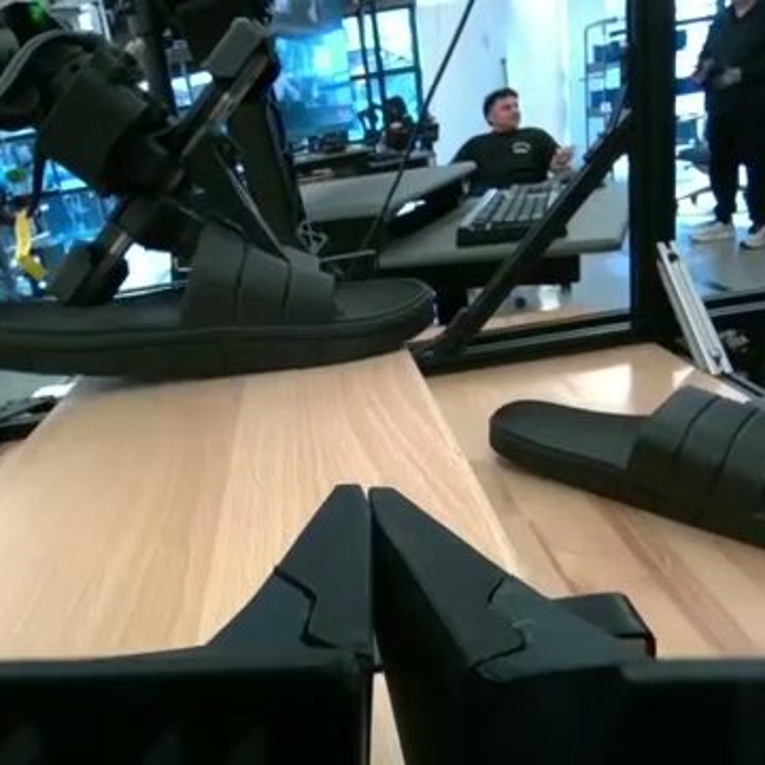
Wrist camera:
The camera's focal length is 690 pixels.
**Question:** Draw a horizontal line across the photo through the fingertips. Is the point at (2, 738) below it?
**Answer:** Yes.

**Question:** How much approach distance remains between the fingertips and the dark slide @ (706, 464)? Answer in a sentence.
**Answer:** Along the gripper's pointing direction, the dark slide @ (706, 464) lies ahead of the fingertips by 27.8 cm.

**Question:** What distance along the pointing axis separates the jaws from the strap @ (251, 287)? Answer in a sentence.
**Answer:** Along the tool axis, the strap @ (251, 287) sits beyond the tool tip by 28.0 cm.

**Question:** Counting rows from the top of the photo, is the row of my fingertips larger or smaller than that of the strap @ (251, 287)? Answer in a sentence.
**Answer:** The row number is larger for the fingertips.

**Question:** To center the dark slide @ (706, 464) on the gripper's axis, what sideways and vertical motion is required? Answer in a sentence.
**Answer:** The sideways and vertical offset from the gripper's axis to the dark slide @ (706, 464) is 23.3 cm right and 12.8 cm down.

